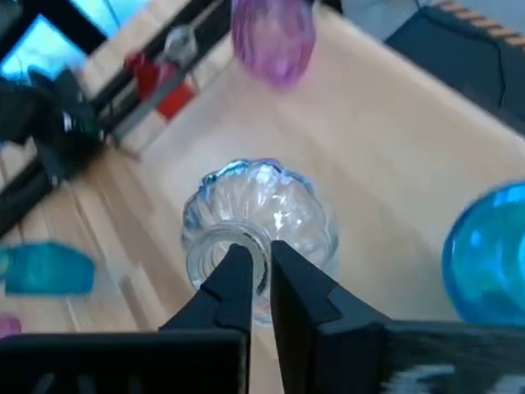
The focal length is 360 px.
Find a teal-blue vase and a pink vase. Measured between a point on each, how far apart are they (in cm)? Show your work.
Teal-blue vase: pixel (45, 268), depth ≈ 42.1 cm
Pink vase: pixel (273, 33), depth ≈ 23.7 cm
Gap in the image plane ≈ 31.5 cm
Depth gap = 42.1 - 23.7 = 18.4 cm
Total distance = √(gap in the image plane² + depth gap²) = √(31.5² + 18.4²) = 36.5 cm
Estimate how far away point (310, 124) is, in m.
0.266
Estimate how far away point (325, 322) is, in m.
0.061
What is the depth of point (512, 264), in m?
0.126
